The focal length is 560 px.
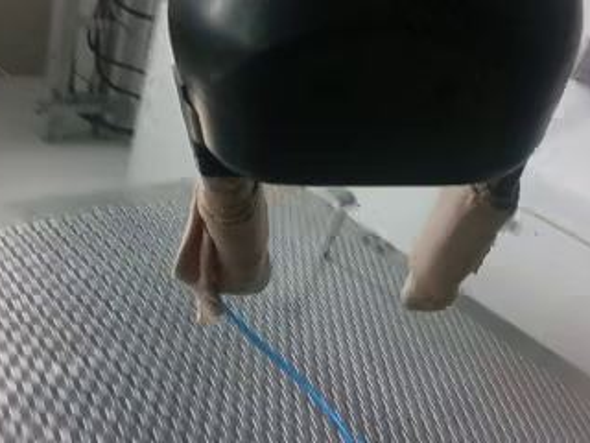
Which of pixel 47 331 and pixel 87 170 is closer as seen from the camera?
pixel 47 331

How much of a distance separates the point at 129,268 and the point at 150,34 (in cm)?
175.8

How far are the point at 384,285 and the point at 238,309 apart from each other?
0.25 metres

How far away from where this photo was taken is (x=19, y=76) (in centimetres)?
272.7

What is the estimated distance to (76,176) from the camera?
2116mm

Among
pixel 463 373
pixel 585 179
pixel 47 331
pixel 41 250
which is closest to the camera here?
pixel 47 331

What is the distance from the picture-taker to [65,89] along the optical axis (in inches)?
88.59

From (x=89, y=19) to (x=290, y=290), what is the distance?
1882mm

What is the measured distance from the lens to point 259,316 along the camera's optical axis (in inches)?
25.55

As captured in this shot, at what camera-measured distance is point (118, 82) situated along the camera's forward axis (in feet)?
7.70

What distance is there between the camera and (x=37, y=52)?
107.00 inches

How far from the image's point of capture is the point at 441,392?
2.065ft

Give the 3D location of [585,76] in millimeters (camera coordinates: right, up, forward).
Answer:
(618, 308, 1188)

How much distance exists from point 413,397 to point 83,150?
2024mm

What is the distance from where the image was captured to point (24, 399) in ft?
1.50

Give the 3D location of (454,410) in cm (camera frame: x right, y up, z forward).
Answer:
(17.7, -20.9, 61.0)

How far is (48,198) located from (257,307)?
0.995 ft

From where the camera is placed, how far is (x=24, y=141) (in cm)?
222.4

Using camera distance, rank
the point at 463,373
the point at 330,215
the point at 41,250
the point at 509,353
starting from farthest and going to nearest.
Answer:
the point at 330,215 → the point at 509,353 → the point at 463,373 → the point at 41,250

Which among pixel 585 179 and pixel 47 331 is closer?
pixel 47 331

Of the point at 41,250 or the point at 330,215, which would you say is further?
the point at 330,215

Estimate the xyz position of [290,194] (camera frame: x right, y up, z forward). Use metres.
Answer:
(-0.008, 0.046, 0.975)

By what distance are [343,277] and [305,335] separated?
6.30 inches
